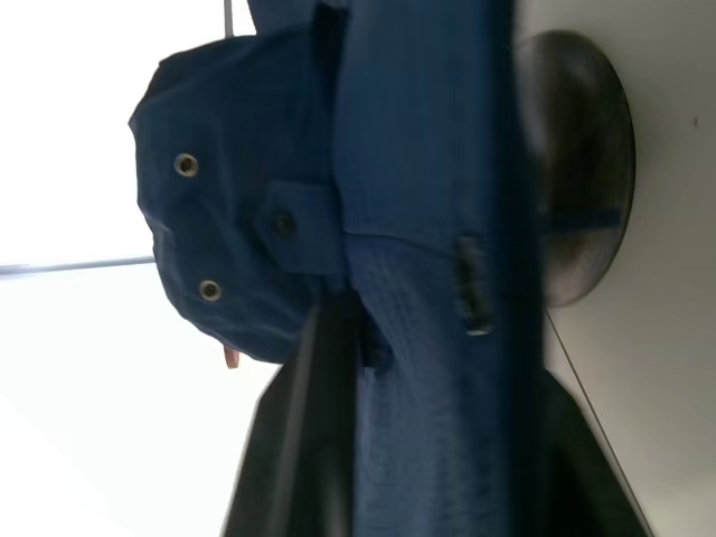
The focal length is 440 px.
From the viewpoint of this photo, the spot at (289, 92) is 0.113 m away.
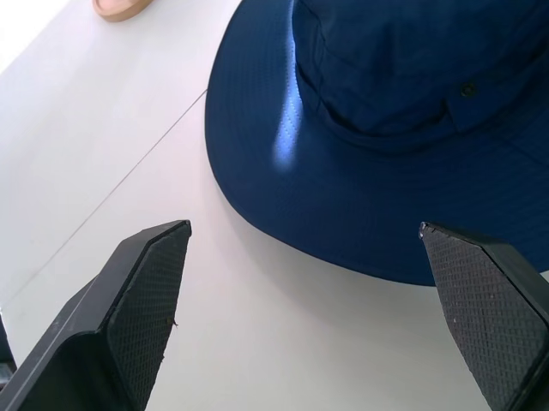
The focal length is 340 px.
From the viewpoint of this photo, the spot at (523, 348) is 0.062 m away.
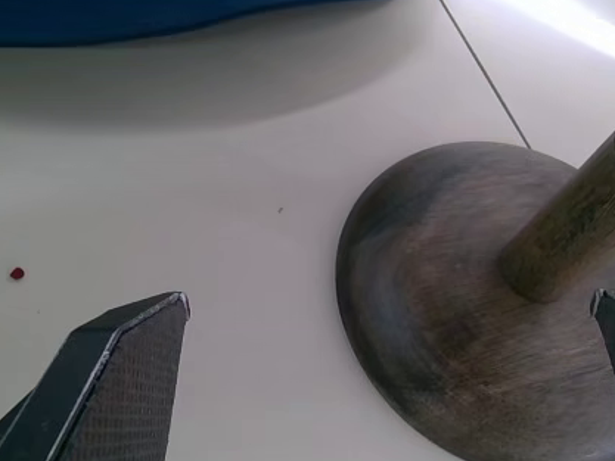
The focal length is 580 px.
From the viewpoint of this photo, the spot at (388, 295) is 0.185 m away.
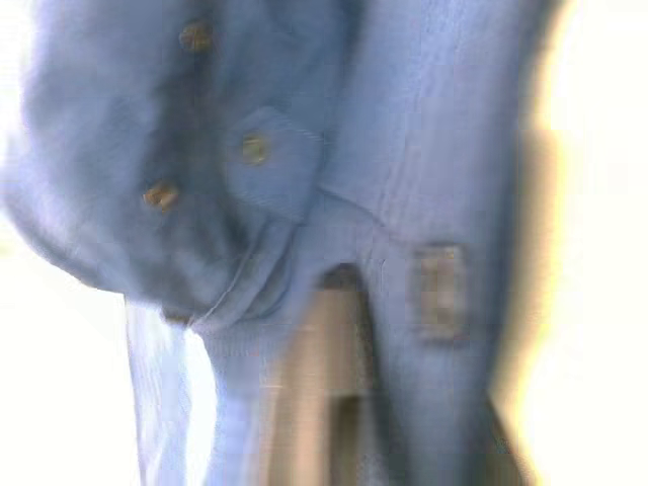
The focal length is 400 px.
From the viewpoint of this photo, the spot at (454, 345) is 0.074 m away.
